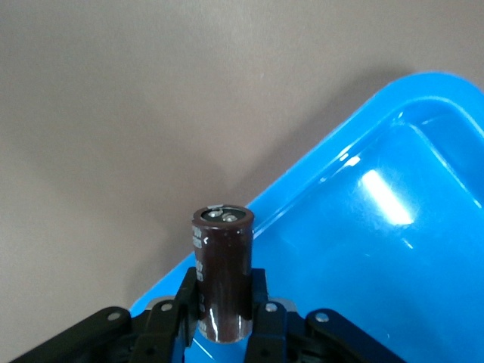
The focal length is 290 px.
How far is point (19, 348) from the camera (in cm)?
24.6
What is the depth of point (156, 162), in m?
0.203
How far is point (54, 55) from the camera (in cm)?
19.5
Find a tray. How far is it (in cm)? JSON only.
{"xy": [378, 249], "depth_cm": 19.5}
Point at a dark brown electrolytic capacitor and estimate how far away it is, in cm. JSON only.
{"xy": [222, 261], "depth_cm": 13.1}
